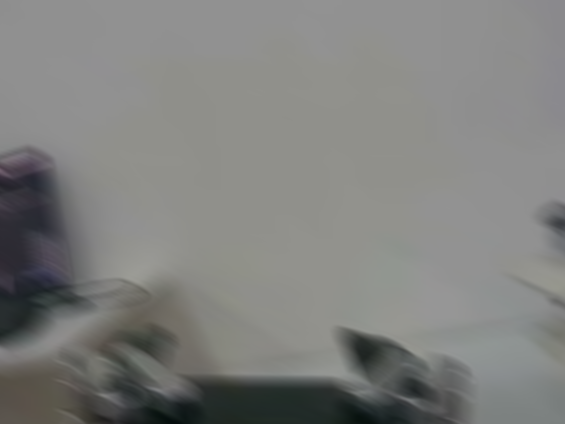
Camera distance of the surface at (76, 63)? Approx. 790 millimetres.
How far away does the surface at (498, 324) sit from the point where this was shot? Approx. 726 millimetres.
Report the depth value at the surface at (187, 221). Approx. 785 millimetres.
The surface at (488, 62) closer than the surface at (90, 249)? Yes.
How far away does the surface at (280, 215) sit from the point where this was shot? Approx. 761 millimetres.
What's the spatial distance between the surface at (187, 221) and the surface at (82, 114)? Approx. 276 millimetres.
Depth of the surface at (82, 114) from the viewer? Approx. 797 millimetres.
